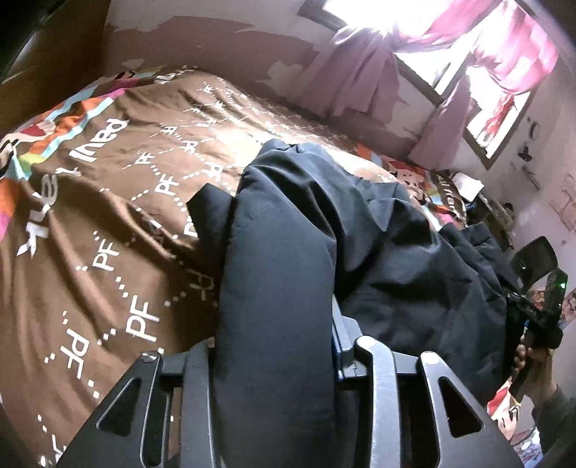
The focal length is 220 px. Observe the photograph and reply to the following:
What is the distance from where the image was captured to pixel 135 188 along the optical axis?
0.677 ft

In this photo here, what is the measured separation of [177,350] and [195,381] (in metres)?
0.10

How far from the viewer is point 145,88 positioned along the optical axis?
386 millimetres

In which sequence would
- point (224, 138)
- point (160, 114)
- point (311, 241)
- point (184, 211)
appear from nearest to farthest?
point (311, 241) → point (184, 211) → point (224, 138) → point (160, 114)

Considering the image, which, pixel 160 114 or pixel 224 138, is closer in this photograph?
pixel 224 138

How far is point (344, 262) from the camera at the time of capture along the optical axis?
0.13m

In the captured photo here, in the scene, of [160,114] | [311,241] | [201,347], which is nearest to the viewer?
[201,347]

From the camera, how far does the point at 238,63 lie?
2.225ft

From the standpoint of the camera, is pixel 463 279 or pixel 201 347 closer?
pixel 201 347

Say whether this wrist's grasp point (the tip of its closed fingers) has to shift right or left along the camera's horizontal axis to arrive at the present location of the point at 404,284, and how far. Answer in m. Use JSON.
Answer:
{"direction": "right", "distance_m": 0.084}

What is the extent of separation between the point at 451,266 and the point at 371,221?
0.11 meters

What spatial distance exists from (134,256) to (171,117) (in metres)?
0.38

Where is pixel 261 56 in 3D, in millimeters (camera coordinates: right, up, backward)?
(-115, 776, -671)

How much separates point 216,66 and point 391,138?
0.93m

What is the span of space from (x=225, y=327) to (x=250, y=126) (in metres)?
0.52

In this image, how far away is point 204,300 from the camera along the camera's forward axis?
175mm

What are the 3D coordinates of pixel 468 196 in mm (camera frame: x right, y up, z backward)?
(1162, 301, -1055)

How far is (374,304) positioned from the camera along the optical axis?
133 mm

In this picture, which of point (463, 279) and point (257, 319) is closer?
point (257, 319)

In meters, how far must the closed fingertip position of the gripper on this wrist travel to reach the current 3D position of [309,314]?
0.05

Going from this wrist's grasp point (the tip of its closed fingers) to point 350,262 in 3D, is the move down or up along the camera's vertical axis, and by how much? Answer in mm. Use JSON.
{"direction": "up", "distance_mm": 22}

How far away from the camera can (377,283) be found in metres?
0.14

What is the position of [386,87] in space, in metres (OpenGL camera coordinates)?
(0.447, 0.713, -0.759)

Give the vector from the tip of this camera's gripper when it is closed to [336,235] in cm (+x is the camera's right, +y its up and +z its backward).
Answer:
(2.9, 3.9, 0.0)

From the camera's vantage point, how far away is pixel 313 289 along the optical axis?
0.306ft

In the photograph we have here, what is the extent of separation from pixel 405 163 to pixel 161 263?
123.6 centimetres

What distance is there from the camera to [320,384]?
7.0 centimetres
